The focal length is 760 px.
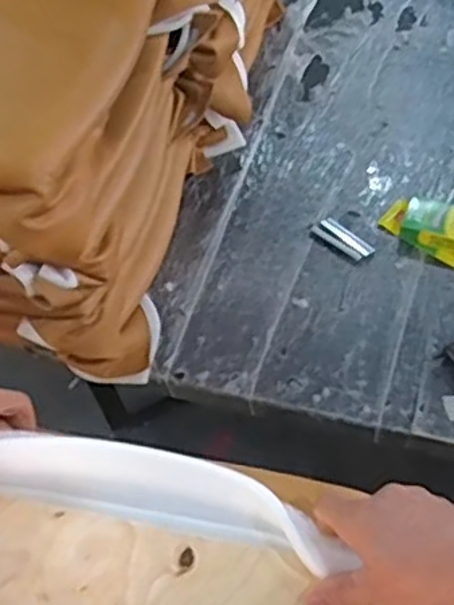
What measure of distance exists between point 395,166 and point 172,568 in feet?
3.08

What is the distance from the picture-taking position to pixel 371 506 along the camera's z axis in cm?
53.3

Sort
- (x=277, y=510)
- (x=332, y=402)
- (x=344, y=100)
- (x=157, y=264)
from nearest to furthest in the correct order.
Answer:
(x=277, y=510)
(x=332, y=402)
(x=157, y=264)
(x=344, y=100)

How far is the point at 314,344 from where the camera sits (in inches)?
44.67

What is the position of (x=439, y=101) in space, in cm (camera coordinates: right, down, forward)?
(40.4, -38.2, 141.0)

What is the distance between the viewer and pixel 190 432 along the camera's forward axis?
1.92m

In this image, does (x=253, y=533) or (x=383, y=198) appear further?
(x=383, y=198)

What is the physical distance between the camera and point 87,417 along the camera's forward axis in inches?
72.77

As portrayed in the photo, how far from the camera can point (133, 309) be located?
117.3cm

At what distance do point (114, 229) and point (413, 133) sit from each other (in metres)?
0.63

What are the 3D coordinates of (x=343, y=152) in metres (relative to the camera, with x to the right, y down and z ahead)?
(0.211, -0.271, 1.362)

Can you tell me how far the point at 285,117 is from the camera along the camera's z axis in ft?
4.67

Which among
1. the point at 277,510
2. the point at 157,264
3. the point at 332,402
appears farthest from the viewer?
the point at 157,264

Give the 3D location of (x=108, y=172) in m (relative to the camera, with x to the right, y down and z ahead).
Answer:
(-0.146, -0.163, 0.977)

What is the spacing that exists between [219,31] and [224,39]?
0.89 inches

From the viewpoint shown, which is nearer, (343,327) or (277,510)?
(277,510)

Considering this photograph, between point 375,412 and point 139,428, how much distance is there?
38.00 inches

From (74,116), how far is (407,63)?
32.71 inches

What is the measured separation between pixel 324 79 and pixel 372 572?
1.14 metres

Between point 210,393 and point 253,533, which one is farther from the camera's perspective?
point 210,393

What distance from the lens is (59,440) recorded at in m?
0.63

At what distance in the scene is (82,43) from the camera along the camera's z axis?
0.93 metres

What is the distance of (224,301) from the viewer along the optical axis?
119.2 centimetres
